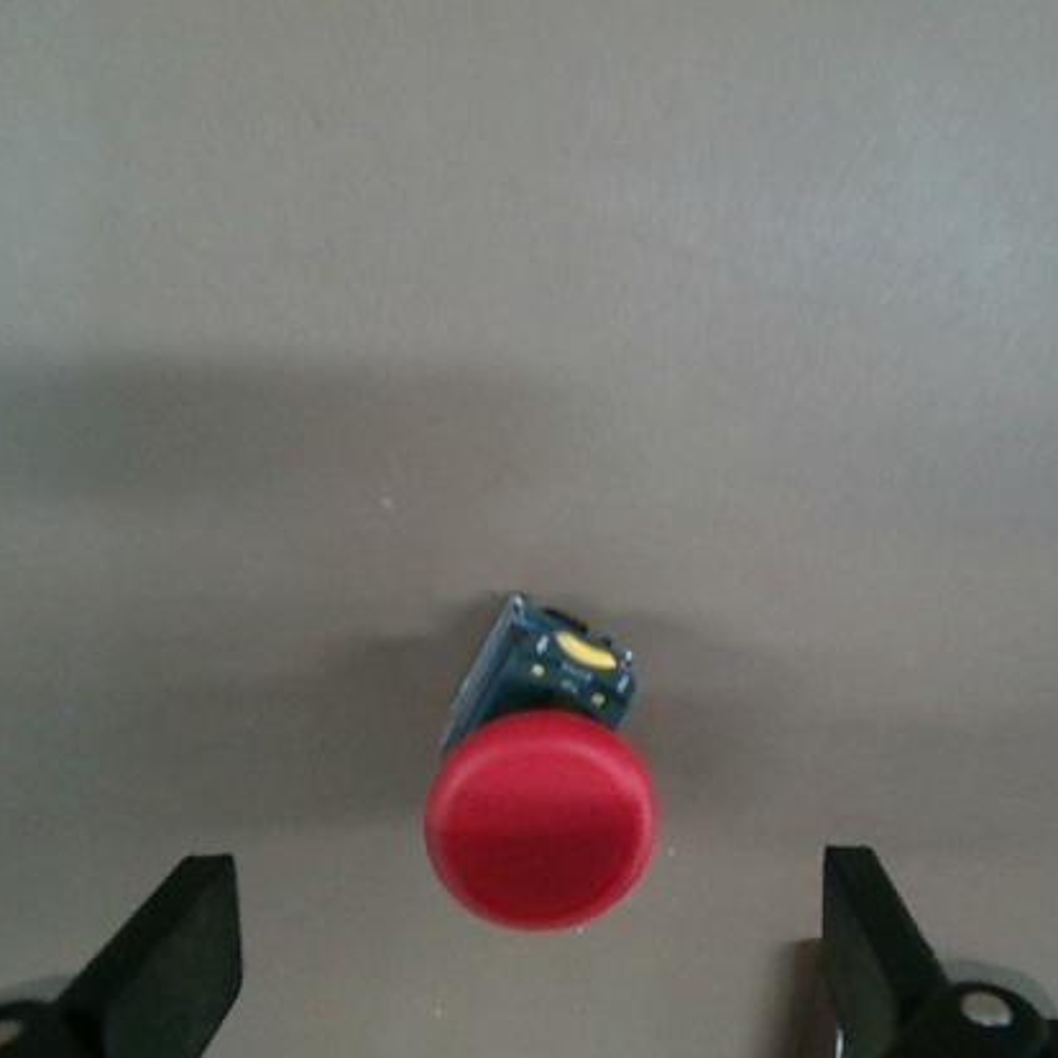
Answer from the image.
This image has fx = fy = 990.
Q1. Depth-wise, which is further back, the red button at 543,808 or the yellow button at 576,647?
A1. the yellow button

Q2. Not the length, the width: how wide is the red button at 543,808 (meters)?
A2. approx. 0.037 m

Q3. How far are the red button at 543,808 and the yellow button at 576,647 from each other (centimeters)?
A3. approx. 4.3 cm

